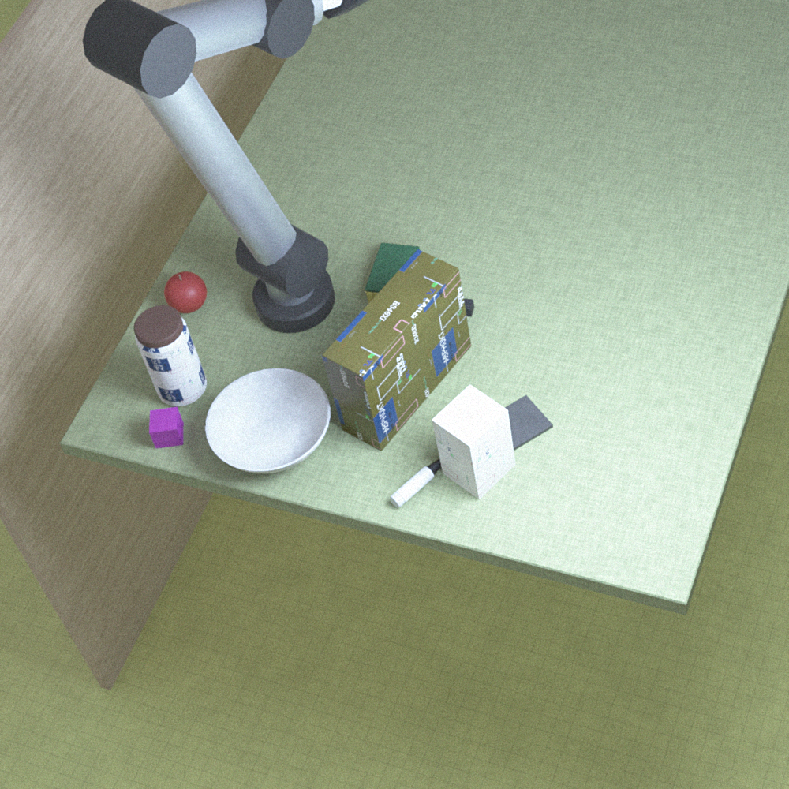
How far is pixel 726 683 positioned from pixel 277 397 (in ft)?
3.462

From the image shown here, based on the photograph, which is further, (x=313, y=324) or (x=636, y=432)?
(x=313, y=324)

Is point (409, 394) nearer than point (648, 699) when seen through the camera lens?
Yes

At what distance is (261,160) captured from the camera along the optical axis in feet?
8.645

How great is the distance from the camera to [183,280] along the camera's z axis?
2426 mm

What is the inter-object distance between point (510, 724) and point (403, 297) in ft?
3.320

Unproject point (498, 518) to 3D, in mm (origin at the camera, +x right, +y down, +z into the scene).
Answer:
(134, 161, 2175)

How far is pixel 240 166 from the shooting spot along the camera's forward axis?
2.141 m

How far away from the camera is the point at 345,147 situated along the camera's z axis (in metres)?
2.626

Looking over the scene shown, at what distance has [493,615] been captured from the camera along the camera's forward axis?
3.044m

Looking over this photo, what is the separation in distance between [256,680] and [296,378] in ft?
2.975

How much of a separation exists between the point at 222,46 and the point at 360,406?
495 mm

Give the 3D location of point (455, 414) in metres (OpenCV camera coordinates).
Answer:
(0.078, 0.025, 2.132)

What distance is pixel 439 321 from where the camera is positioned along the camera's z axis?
7.355 feet

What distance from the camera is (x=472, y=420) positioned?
6.964 feet

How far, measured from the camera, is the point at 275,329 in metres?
2.410

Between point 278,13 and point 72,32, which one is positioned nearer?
point 278,13
